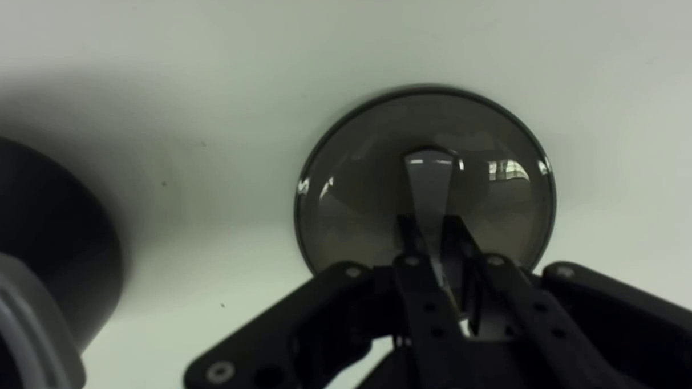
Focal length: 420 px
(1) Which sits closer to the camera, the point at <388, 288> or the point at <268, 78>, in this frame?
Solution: point at <388, 288>
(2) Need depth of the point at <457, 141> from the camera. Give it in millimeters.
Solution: 172
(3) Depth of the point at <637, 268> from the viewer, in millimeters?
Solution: 196
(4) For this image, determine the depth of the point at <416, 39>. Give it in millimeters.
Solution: 163
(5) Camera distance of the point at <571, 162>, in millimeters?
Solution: 179
